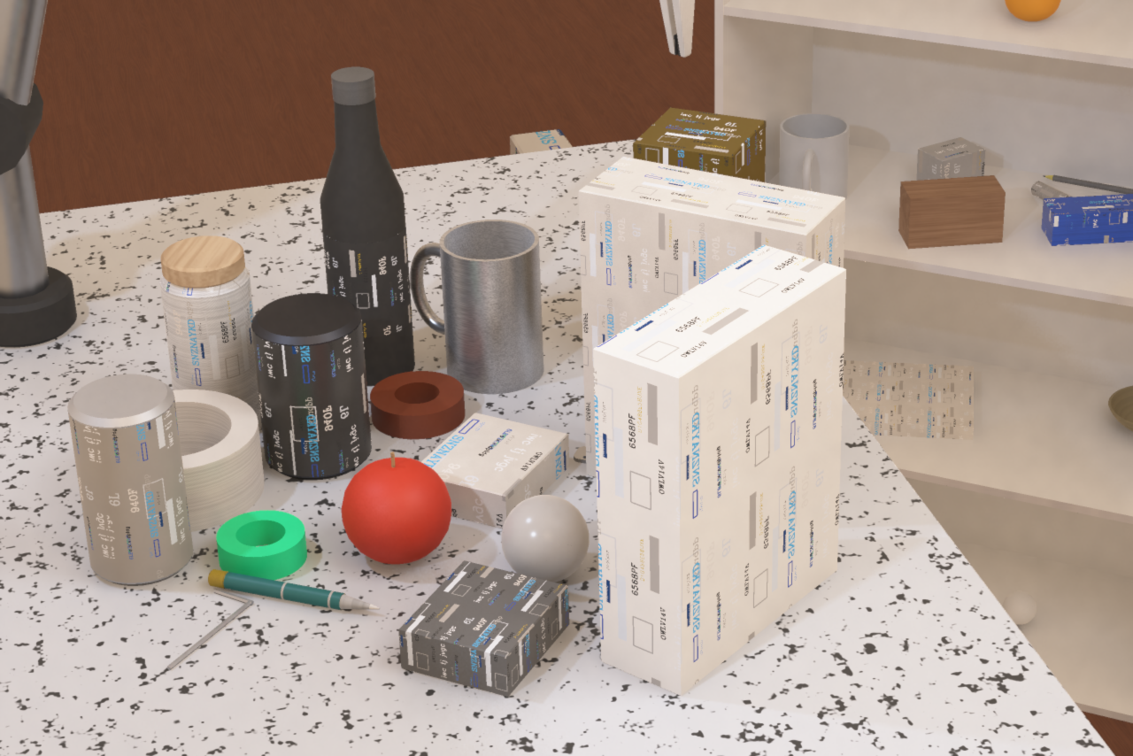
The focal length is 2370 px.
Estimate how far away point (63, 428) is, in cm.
169.0
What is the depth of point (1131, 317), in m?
2.937
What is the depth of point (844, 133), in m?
2.803
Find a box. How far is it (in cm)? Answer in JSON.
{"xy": [497, 466], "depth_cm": 157.3}
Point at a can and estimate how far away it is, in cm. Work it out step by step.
Location: (312, 385)
Edges: (304, 293), (318, 479)
Apparent size = √((318 − 304)² + (479 − 293)²) = 187 px
Actual size ≈ 12.7 cm
Distance from the camera = focal length × actual size ÷ apparent size = 2370 × 12.7 ÷ 187 = 161.0 cm
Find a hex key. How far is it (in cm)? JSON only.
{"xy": [217, 628], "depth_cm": 145.6}
